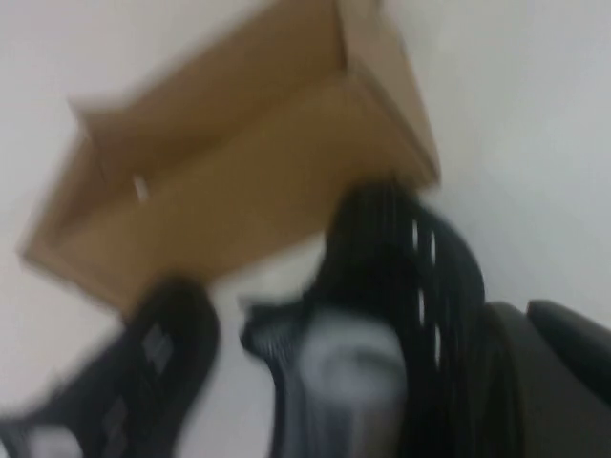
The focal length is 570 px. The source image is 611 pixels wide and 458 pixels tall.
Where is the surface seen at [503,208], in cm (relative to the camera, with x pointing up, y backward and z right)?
(1.7, -36.8, 13.1)

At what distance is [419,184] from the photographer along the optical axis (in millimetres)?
402

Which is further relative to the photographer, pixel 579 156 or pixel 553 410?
pixel 579 156

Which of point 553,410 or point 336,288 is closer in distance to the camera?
point 553,410

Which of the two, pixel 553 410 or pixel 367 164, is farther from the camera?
pixel 367 164

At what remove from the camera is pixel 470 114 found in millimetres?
438

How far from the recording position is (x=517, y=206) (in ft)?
1.188

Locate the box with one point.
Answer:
(239, 172)

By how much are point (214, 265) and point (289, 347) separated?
0.190m

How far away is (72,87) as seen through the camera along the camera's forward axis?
2.381 ft

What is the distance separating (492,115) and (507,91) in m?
0.024

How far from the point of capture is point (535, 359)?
92mm

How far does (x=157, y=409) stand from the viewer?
0.387 meters

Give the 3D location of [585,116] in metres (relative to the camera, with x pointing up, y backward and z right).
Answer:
(0.076, -0.373, 0.186)

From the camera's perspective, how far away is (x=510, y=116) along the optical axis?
16.23 inches

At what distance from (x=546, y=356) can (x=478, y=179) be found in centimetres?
31.8

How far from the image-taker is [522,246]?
1.125 feet

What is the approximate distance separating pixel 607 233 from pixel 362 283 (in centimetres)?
13.8
